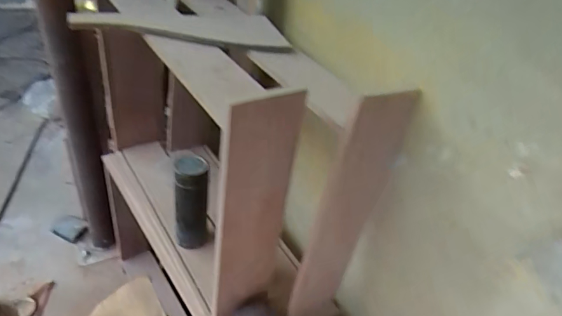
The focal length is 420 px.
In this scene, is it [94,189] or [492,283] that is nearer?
[492,283]

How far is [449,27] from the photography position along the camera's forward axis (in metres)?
1.059

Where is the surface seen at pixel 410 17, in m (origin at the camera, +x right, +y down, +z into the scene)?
(0.288, -0.314, 0.945)

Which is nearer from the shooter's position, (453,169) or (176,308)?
(453,169)

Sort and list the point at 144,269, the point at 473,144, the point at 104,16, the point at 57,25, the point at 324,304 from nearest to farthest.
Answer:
1. the point at 473,144
2. the point at 104,16
3. the point at 324,304
4. the point at 57,25
5. the point at 144,269

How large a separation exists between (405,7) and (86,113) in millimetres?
901

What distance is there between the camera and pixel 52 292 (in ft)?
4.432

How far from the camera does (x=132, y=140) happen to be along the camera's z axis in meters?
1.365

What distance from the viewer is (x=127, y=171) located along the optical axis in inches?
42.24

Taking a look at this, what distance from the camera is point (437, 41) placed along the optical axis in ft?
3.507

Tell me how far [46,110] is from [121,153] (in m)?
1.348

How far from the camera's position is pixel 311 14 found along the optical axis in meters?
0.706

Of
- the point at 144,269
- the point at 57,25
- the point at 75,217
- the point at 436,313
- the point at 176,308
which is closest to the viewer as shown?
the point at 436,313

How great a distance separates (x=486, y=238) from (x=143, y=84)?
80.9 cm

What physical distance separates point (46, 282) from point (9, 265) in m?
0.164

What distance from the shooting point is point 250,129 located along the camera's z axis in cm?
51.6

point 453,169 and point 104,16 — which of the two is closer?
point 453,169

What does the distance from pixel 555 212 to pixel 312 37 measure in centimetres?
49.5

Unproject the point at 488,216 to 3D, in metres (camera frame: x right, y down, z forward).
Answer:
(0.259, 0.074, 0.530)

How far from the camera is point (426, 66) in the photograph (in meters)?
1.087

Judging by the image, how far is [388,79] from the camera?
1.047m

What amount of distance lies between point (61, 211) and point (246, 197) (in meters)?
1.219

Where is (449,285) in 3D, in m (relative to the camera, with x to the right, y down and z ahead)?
(0.250, 0.190, 0.627)
